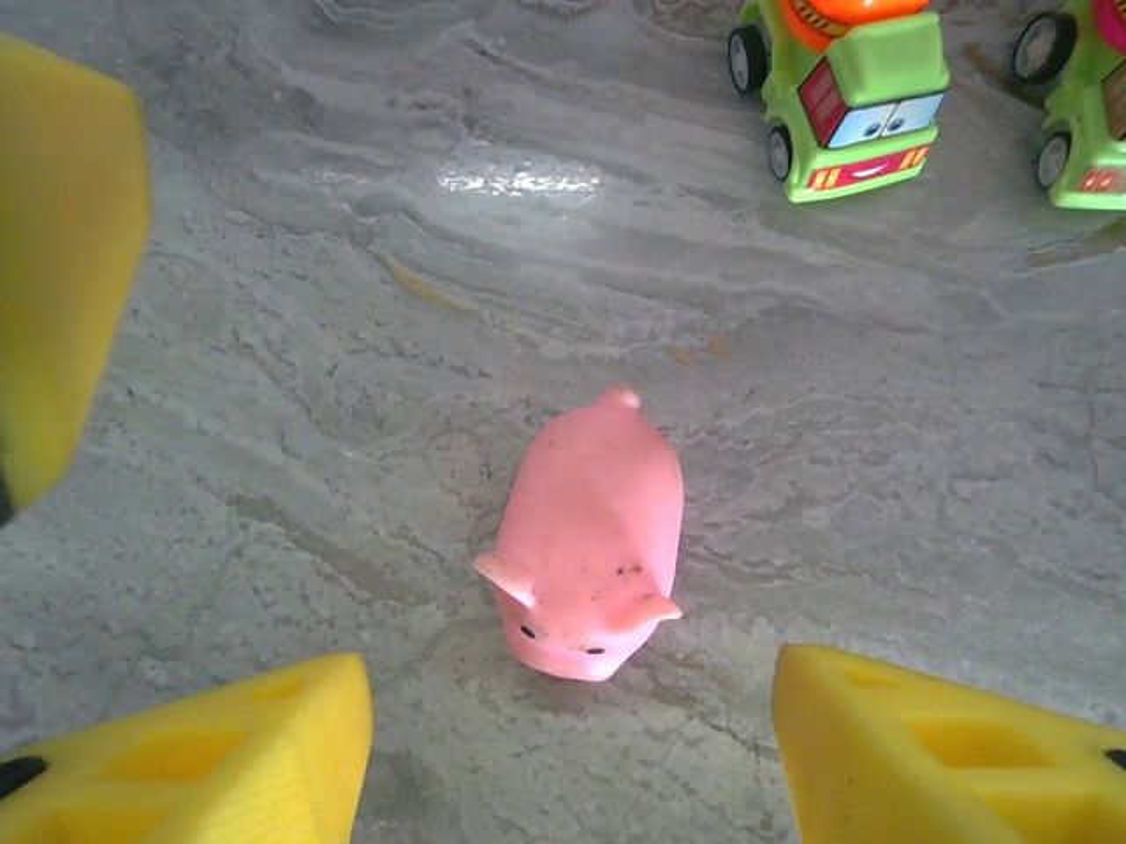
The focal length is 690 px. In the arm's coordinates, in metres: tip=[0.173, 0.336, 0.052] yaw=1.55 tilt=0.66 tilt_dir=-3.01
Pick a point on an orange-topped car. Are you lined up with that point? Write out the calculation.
Orange-topped car: pixel (845, 88)
Spot straight below the gripper: (584, 665)
Offset right in the image: about 0.048 m
Offset up in the image: about 0.095 m
Image right, in the arm's axes = (cos(yaw), sin(yaw)) = (cos(1.55), sin(1.55)) = (0.021, 1.000)
Image up, in the arm's axes = (-sin(yaw), cos(yaw)) = (-1.000, 0.021)
Move = offset right * image right + offset up * image up = 0.048 * (0.021, 1.000) + 0.095 * (-1.000, 0.021) = (-0.094, 0.050) m
Goal = tip + move = (0.173, 0.336) + (-0.094, 0.050) = (0.079, 0.386) m
Distance to move = sqrt((-0.094)^2 + 0.050^2) = 0.106 m
Lined up (within 0.02 m)? 0.106 >= 0.02, so no
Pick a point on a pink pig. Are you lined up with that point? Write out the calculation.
Pink pig: pixel (590, 542)
Spot straight below the gripper: (584, 665)
Offset right in the image: about 0.002 m
Offset up in the image: about 0.019 m
Image right, in the arm's axes = (cos(yaw), sin(yaw)) = (cos(1.55), sin(1.55)) = (0.021, 1.000)
Image up, in the arm's axes = (-sin(yaw), cos(yaw)) = (-1.000, 0.021)
Move = offset right * image right + offset up * image up = 0.002 * (0.021, 1.000) + 0.019 * (-1.000, 0.021) = (-0.019, 0.002) m
Goal = tip + move = (0.173, 0.336) + (-0.019, 0.002) = (0.154, 0.338) m
Distance to move = sqrt((-0.019)^2 + 0.002^2) = 0.019 m
Lined up (within 0.02 m)? 0.019 < 0.02, so yes
